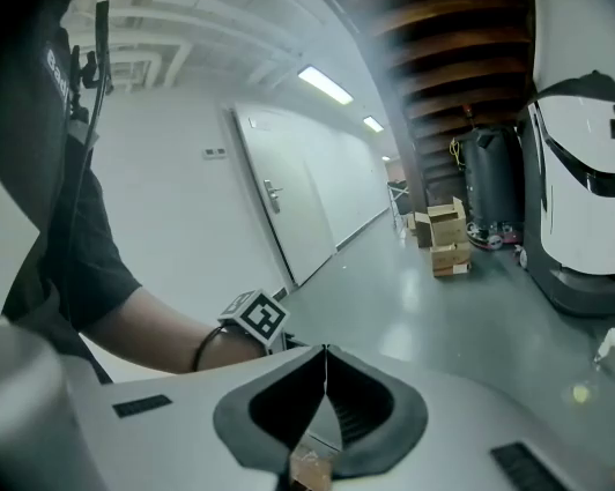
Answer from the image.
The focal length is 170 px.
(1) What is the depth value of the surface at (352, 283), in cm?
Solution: ~154.3 cm
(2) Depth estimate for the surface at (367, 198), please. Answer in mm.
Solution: ~3902 mm
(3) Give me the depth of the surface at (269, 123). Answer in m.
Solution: ~1.861 m
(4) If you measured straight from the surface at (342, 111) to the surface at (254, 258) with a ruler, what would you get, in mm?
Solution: ~3772 mm
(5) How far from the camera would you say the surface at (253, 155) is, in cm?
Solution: ~164.4 cm
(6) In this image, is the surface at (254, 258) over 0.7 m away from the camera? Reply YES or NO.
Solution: YES
